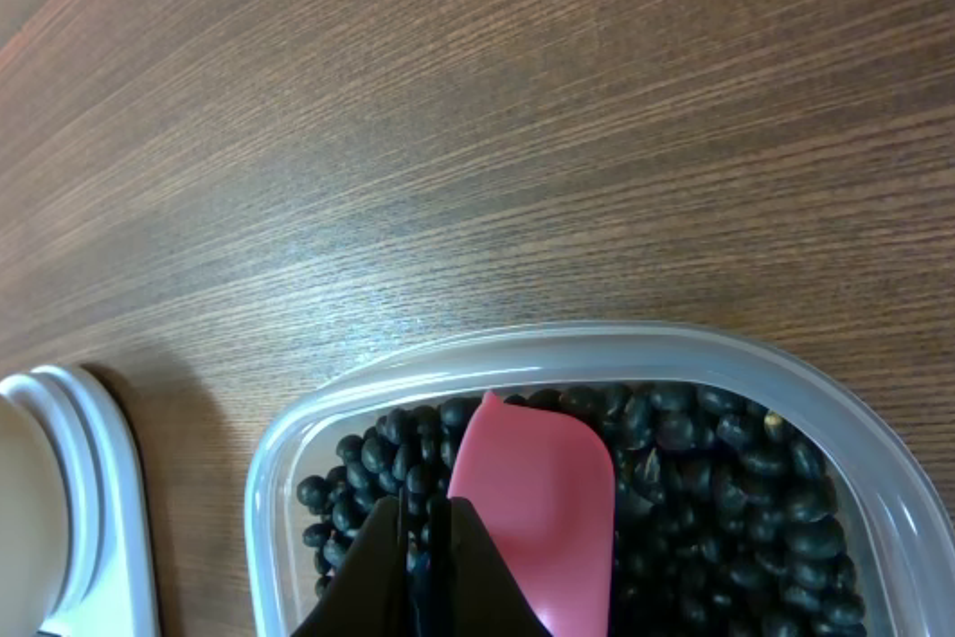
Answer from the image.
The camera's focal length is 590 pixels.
Please estimate how far the bowl at (517, 358) lies ahead of the gripper tips along its pointing axis.
~1.6 inches
Do you know how far the fingertips are from the scale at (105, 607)?
~12.1 inches
Report the bowl at (517, 358)'s offset above or below the gripper's aim line in the tool frame.
Up: 0.3 inches
Exercise: find the lateral displacement from the fingertips to the bowl at (517, 358).
Right: 0.8 inches
